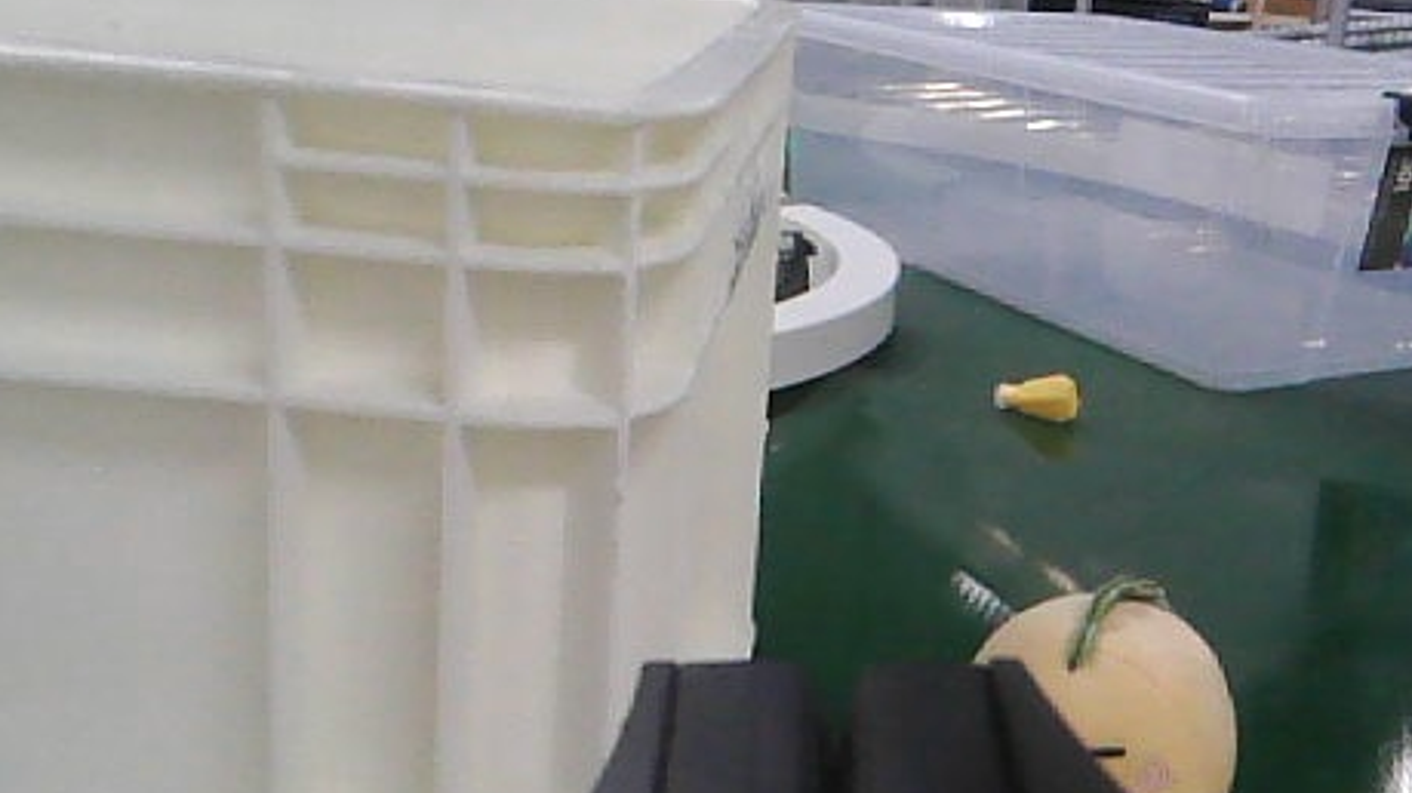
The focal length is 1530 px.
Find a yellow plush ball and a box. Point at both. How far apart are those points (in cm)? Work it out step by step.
Yellow plush ball: pixel (1130, 677), depth: about 39.9 cm
Box: pixel (312, 308), depth: about 24.4 cm
Difference across the image: about 18.3 cm
Depth difference = 39.9 - 24.4 = 15.5 cm
Straight-line distance = sqrt(difference across the image^2 + depth difference^2) = sqrt(18.3^2 + 15.5^2) = 24.0 cm
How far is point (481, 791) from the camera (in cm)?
27.2
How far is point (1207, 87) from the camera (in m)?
0.867
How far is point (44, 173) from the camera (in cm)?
23.2
